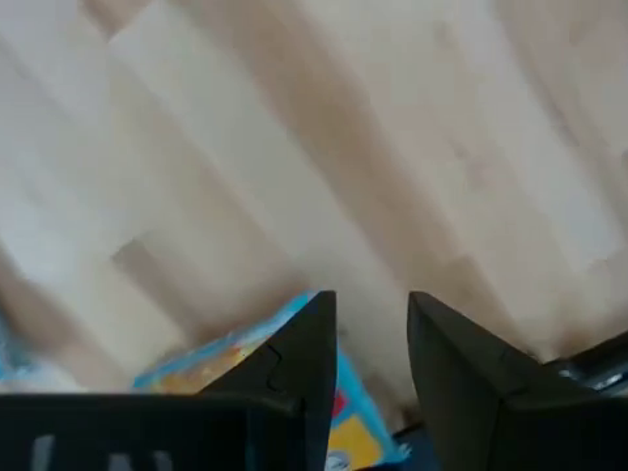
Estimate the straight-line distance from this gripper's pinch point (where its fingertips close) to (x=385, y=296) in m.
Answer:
0.148

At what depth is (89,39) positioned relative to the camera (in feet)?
0.683

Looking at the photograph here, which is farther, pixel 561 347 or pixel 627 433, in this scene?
pixel 561 347

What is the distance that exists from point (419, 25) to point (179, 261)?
180 millimetres

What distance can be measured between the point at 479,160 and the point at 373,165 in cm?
5.5

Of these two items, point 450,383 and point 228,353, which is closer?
point 450,383

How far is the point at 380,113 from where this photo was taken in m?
0.211

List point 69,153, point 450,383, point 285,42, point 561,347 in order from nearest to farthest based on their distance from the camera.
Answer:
point 450,383 → point 285,42 → point 69,153 → point 561,347

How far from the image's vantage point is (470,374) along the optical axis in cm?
6.6

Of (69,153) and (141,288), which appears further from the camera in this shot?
(141,288)

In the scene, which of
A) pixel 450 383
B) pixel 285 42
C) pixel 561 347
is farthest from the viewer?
pixel 561 347

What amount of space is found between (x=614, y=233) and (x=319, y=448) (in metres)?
0.226

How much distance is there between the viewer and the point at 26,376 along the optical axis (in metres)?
0.276

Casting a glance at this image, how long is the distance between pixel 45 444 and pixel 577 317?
0.922 feet

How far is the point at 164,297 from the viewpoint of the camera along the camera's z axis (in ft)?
0.869

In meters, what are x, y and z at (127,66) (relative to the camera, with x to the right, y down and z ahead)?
(-0.091, -0.083, 0.212)

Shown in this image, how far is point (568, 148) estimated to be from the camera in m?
0.210

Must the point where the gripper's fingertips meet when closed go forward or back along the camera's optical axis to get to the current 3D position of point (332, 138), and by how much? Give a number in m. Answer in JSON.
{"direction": "forward", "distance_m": 0.109}

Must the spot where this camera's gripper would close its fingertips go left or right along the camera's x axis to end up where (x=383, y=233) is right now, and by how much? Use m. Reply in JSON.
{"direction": "right", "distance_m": 0.024}

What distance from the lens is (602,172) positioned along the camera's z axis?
0.212 m

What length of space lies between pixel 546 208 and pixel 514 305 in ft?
0.203

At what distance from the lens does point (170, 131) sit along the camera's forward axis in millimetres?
223

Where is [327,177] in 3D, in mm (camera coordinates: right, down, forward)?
(8, -31, 226)

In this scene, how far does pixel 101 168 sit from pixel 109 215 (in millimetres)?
27

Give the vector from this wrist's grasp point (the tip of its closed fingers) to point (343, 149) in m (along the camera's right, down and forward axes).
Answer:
(0.000, -0.064, 0.111)

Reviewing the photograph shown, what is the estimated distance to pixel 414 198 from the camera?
22.7 cm

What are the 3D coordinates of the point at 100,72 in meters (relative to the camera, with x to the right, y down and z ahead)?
(-0.106, -0.081, 0.214)
